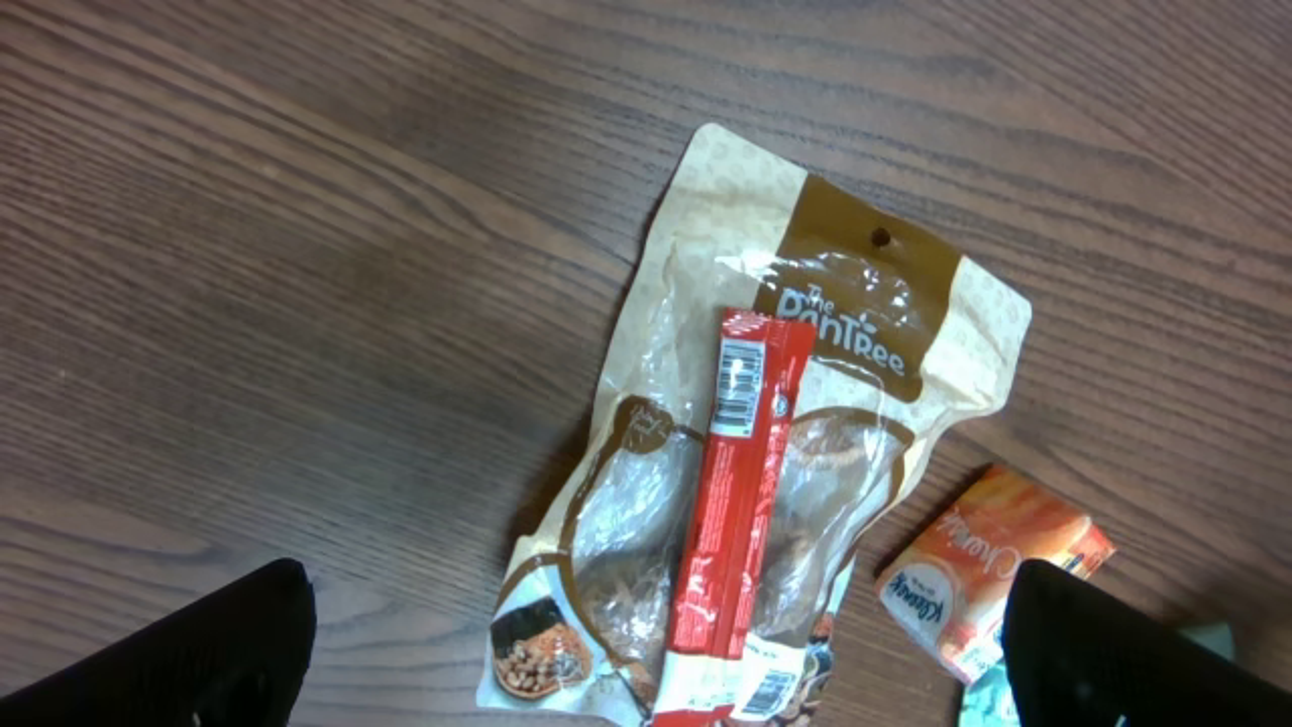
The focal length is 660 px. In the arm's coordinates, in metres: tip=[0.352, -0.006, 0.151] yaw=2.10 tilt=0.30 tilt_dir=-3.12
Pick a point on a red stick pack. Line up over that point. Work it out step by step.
Red stick pack: pixel (764, 352)
Spot straight below the gripper: (585, 373)
Offset right in the picture ≈ 0.059 m
Offset up in the picture ≈ 0.013 m
Picture right, in the arm's axes = (cos(yaw), sin(yaw)) = (cos(2.10), sin(2.10)) = (-0.505, 0.863)
Picture up, in the arm's axes = (-sin(yaw), cos(yaw)) = (-0.863, -0.505)
Move = offset right · picture right + offset up · picture up = 0.059 · (-0.505, 0.863) + 0.013 · (-0.863, -0.505) = (-0.041, 0.044) m
Goal = tip + move = (0.352, -0.006) + (-0.041, 0.044) = (0.311, 0.038) m
Length of the move = √((-0.041)² + 0.044²) = 0.060 m
Lined up to begin with (within 0.02 m)? 0.060 ≥ 0.02, so no
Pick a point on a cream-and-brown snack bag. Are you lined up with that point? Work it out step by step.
Cream-and-brown snack bag: pixel (770, 243)
Spot straight below the gripper: (585, 373)
Offset right in the picture ≈ 0.064 m
Offset up in the picture ≈ 0.048 m
Picture right, in the arm's axes = (cos(yaw), sin(yaw)) = (cos(2.10), sin(2.10)) = (-0.505, 0.863)
Picture up, in the arm's axes = (-sin(yaw), cos(yaw)) = (-0.863, -0.505)
Move = offset right · picture right + offset up · picture up = 0.064 · (-0.505, 0.863) + 0.048 · (-0.863, -0.505) = (-0.074, 0.031) m
Goal = tip + move = (0.352, -0.006) + (-0.074, 0.031) = (0.278, 0.025) m
Length of the move = √((-0.074)² + 0.031²) = 0.080 m
Lined up (within 0.02 m)? 0.080 ≥ 0.02, so no
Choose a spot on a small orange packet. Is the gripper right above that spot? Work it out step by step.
Small orange packet: pixel (1006, 524)
Spot straight below the gripper: (585, 373)
Offset right in the picture ≈ 0.158 m
Offset up in the picture ≈ -0.057 m
Picture right, in the arm's axes = (cos(yaw), sin(yaw)) = (cos(2.10), sin(2.10)) = (-0.505, 0.863)
Picture up, in the arm's axes = (-sin(yaw), cos(yaw)) = (-0.863, -0.505)
Move = offset right · picture right + offset up · picture up = 0.158 · (-0.505, 0.863) + (-0.057) · (-0.863, -0.505) = (-0.031, 0.165) m
Goal = tip + move = (0.352, -0.006) + (-0.031, 0.165) = (0.321, 0.159) m
Length of the move = √((-0.031)² + 0.165²) = 0.168 m
Lined up (within 0.02 m)? 0.168 ≥ 0.02, so no
